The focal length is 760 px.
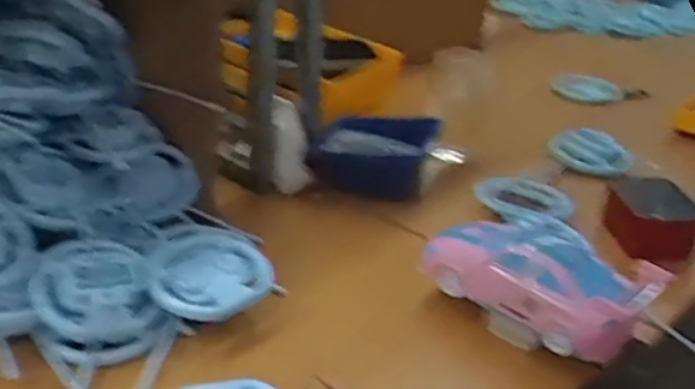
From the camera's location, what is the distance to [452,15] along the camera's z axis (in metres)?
1.13

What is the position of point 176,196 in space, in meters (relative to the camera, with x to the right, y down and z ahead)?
(-0.175, 0.002, 0.776)

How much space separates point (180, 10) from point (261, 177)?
229 millimetres

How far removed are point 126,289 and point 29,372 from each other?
0.10m

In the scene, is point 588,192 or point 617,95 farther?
point 617,95

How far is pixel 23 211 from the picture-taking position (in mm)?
666

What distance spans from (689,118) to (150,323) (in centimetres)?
69.9

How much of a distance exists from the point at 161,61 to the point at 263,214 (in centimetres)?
19.3

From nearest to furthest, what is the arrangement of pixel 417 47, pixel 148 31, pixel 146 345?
pixel 146 345 < pixel 148 31 < pixel 417 47

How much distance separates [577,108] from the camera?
1.12 metres

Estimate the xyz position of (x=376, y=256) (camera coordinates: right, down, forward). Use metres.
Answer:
(0.031, 0.065, 0.799)

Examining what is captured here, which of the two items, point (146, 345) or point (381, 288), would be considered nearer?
point (146, 345)

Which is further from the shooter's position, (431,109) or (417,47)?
(417,47)

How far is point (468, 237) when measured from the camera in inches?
27.02

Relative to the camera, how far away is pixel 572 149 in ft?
3.02

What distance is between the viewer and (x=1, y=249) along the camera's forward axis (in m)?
0.63

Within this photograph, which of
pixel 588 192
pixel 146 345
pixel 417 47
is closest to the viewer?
pixel 146 345

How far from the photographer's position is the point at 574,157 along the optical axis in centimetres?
93.0

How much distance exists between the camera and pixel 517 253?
645 millimetres

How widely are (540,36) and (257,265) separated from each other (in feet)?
3.29

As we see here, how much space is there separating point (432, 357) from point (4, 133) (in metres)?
0.46

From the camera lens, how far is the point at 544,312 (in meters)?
0.61

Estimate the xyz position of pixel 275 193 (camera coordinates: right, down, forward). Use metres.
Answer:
(-0.082, -0.001, 0.868)
